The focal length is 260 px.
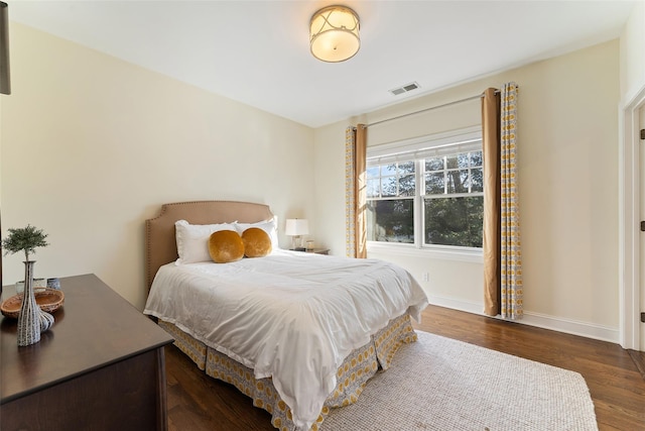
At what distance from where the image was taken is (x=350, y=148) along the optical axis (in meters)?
4.09

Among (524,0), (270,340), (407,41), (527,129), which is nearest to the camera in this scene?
(270,340)

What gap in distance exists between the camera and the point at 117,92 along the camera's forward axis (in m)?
2.54

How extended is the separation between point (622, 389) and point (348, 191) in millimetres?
3222

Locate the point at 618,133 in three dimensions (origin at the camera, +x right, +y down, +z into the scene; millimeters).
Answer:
(2609, -720, 2336)

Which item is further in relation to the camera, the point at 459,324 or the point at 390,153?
the point at 390,153

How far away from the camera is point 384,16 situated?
2.04 meters

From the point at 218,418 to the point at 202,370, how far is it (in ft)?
1.80

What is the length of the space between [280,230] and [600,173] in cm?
371

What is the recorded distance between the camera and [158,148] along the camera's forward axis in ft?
9.27

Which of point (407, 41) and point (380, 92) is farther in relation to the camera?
point (380, 92)

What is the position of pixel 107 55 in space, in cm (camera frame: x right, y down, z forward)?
(-202, -151, 249)

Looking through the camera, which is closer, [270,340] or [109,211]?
[270,340]

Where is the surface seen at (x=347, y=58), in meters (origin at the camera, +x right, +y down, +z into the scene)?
(0.20, -1.30, 2.20)

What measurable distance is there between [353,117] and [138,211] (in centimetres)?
316

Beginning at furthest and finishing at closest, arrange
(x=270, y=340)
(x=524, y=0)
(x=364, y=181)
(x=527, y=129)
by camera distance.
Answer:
(x=364, y=181) > (x=527, y=129) > (x=524, y=0) > (x=270, y=340)

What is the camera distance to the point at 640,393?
67.9 inches

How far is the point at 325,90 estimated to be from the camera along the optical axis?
10.7ft

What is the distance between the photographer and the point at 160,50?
2455mm

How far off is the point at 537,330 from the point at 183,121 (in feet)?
14.4

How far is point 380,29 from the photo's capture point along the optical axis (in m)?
2.19

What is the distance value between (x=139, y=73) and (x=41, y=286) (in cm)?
222

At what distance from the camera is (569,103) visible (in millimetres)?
2578
